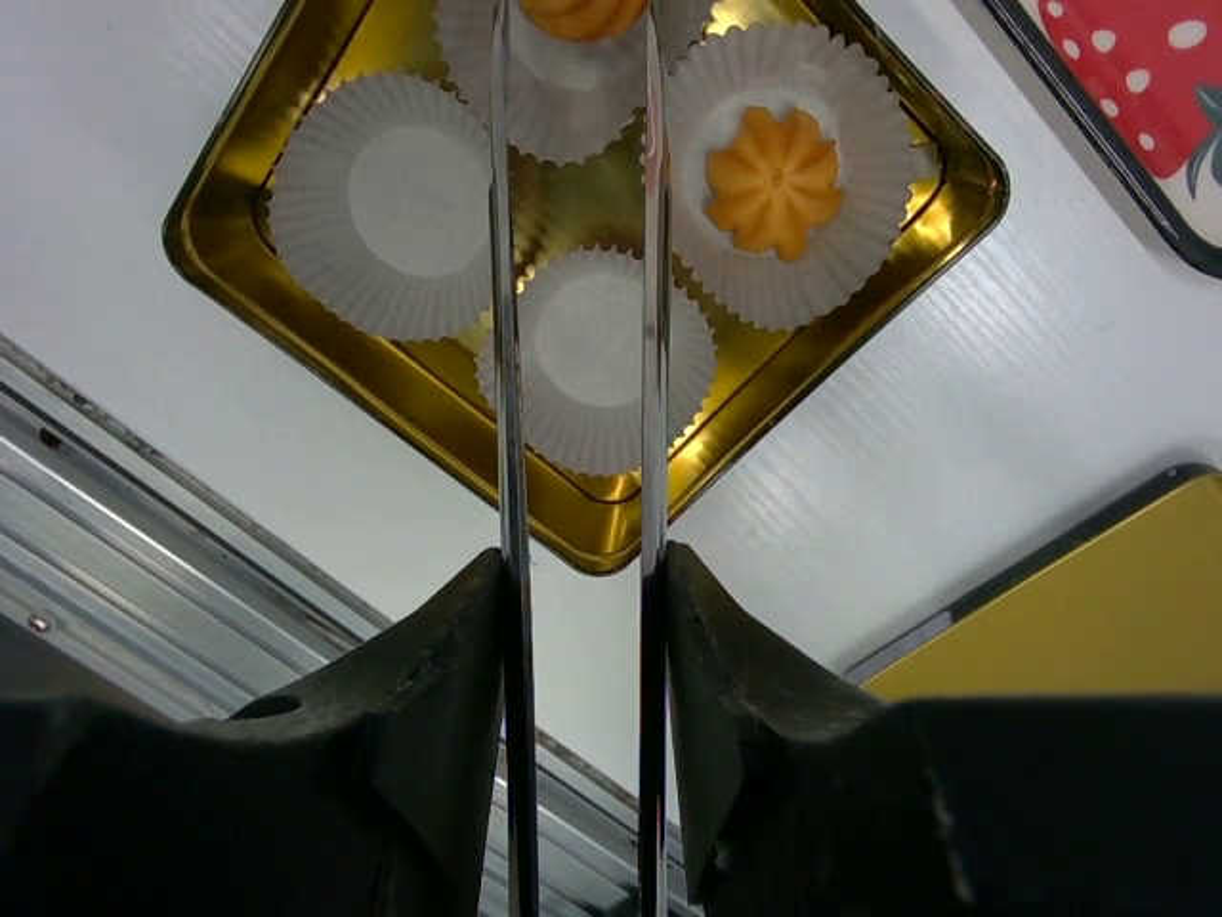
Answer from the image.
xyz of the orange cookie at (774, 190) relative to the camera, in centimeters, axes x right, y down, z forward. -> (4.8, -8.3, 22.8)
